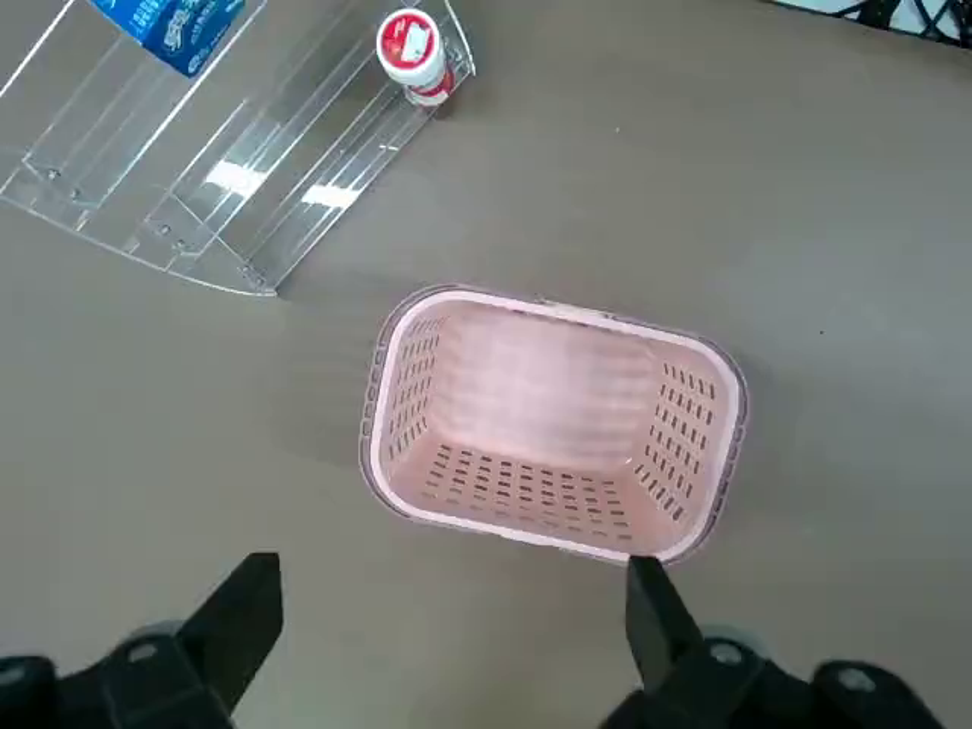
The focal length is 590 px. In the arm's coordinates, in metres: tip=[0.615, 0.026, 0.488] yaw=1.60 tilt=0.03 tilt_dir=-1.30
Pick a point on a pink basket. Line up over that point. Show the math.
Pink basket: pixel (547, 312)
Spot straight below the gripper: (499, 360)
Offset right in the image ~ 0.042 m
Offset up in the image ~ 0.057 m
Image right, in the arm's axes = (cos(yaw), sin(yaw)) = (cos(1.60), sin(1.60)) = (-0.029, 1.000)
Image up, in the arm's axes = (-sin(yaw), cos(yaw)) = (-1.000, -0.029)
Move = offset right * image right + offset up * image up = 0.042 * (-0.029, 1.000) + 0.057 * (-1.000, -0.029) = (-0.058, 0.040) m
Target = tip + move = (0.615, 0.026) + (-0.058, 0.040) = (0.557, 0.066) m
Length of the move = sqrt((-0.058)**2 + 0.040**2) = 0.070 m
Lined up before the move (within 0.02 m)? 0.070 >= 0.02, so no
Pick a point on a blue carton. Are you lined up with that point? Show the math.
Blue carton: pixel (167, 23)
Spot straight below the gripper: (499, 360)
Offset right in the image ~ -0.203 m
Offset up in the image ~ 0.242 m
Image right, in the arm's axes = (cos(yaw), sin(yaw)) = (cos(1.60), sin(1.60)) = (-0.029, 1.000)
Image up, in the arm's axes = (-sin(yaw), cos(yaw)) = (-1.000, -0.029)
Move = offset right * image right + offset up * image up = -0.203 * (-0.029, 1.000) + 0.242 * (-1.000, -0.029) = (-0.236, -0.210) m
Target = tip + move = (0.615, 0.026) + (-0.236, -0.210) = (0.379, -0.184) m
Length of the move = sqrt((-0.236)**2 + (-0.210)**2) = 0.316 m
Lined up (within 0.02 m)? 0.316 >= 0.02, so no
